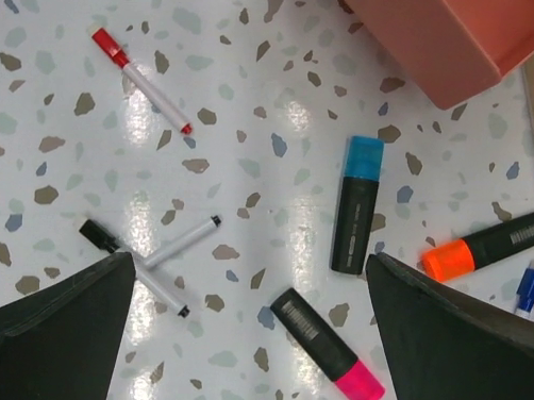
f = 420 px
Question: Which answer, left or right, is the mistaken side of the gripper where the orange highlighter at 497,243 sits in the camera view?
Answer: left

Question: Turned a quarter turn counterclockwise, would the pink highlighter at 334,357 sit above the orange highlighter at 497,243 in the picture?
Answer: no

